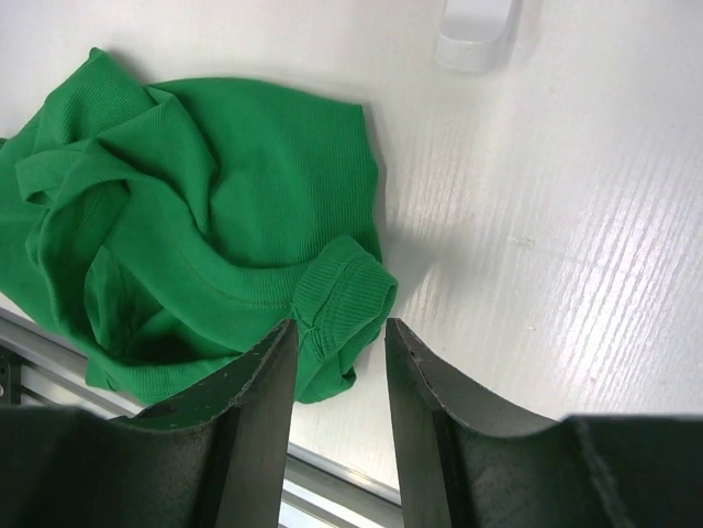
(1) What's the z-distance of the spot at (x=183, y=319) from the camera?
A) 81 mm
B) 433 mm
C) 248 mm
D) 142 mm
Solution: C
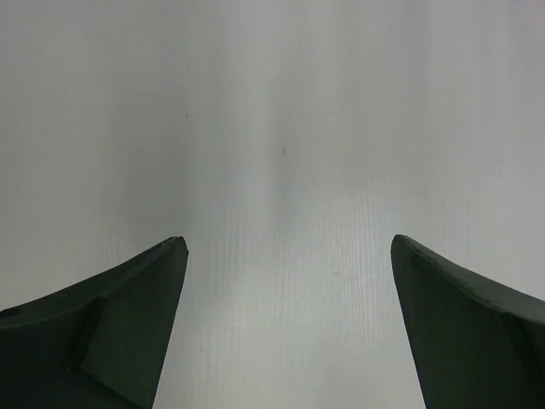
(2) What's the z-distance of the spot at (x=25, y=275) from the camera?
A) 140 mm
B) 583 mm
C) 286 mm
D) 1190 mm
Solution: C
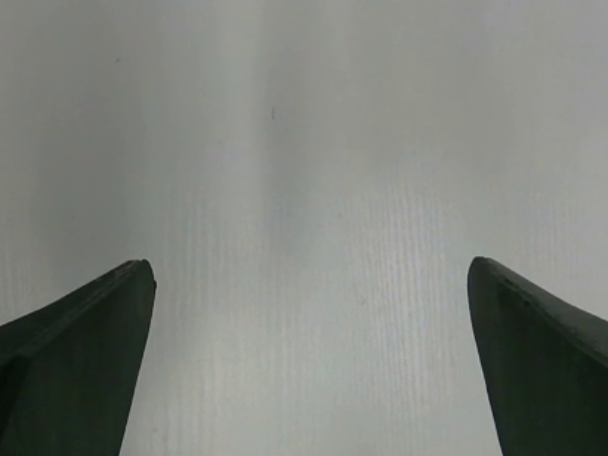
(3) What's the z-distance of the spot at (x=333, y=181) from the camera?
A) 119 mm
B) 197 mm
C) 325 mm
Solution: C
